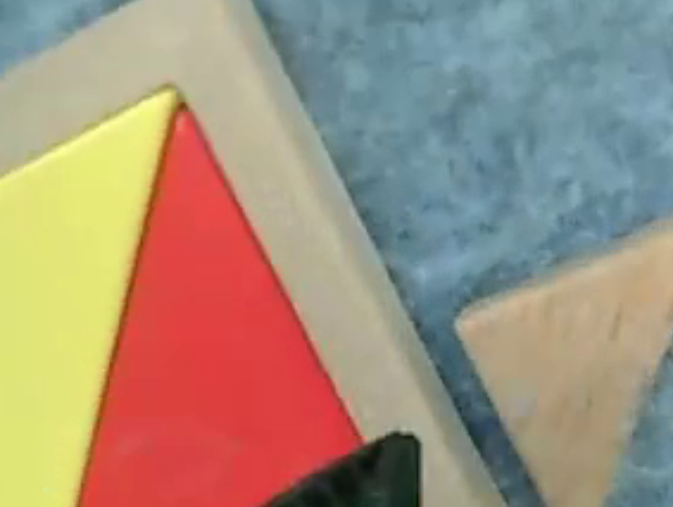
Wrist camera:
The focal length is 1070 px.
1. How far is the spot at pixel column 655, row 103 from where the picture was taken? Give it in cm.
12.1
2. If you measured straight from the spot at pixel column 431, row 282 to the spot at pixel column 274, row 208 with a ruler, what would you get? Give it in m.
0.022
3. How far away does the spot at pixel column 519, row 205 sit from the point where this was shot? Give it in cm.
12.8
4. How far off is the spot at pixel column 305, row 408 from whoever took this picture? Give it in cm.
13.4
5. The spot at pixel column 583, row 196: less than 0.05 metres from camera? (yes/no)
No.
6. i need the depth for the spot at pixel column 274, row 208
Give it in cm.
12.8
